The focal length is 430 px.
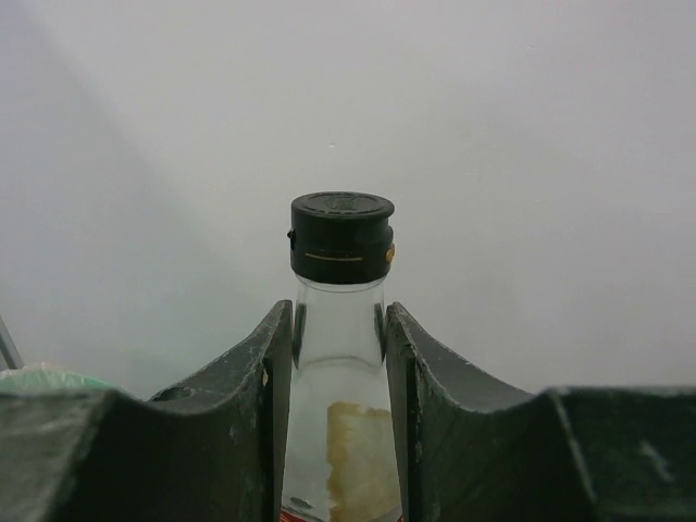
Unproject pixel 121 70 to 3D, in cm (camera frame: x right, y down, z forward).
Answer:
(-19.5, -16.6, 36.5)

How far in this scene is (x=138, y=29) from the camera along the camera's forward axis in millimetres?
345

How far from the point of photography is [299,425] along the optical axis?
0.139m

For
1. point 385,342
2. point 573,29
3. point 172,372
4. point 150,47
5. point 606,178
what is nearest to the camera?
point 385,342

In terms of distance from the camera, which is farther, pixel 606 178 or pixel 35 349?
pixel 35 349

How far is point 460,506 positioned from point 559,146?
0.259m

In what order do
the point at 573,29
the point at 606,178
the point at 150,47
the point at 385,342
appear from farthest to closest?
1. the point at 150,47
2. the point at 606,178
3. the point at 573,29
4. the point at 385,342

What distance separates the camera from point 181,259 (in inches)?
17.01

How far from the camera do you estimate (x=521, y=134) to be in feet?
0.895

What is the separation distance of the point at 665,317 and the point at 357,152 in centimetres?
24.2

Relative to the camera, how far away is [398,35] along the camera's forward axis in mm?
275

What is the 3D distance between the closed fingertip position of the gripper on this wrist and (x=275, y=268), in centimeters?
25.1

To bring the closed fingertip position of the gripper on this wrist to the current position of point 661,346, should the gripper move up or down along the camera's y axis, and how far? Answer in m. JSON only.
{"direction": "down", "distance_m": 0.041}

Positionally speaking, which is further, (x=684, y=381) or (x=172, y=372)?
(x=172, y=372)

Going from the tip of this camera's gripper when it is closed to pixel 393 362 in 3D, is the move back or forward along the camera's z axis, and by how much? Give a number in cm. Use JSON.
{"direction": "back", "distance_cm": 2.7}

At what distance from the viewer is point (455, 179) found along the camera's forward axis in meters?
0.300

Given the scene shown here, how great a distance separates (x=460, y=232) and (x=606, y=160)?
0.334 feet

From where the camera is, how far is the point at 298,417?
13.9 centimetres

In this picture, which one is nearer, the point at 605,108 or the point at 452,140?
the point at 605,108

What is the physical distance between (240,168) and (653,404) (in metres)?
0.358

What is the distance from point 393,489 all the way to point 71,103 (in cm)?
44.1

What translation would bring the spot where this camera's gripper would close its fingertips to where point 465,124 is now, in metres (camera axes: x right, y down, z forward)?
(0.082, -0.110, 0.133)

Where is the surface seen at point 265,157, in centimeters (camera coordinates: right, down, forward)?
(-6.6, -8.5, 34.7)

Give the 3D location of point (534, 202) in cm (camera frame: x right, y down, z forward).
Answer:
(12.8, -4.0, 28.7)

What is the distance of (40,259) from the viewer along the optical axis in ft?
1.709

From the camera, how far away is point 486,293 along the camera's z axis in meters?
0.326

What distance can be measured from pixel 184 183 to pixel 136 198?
0.220 feet
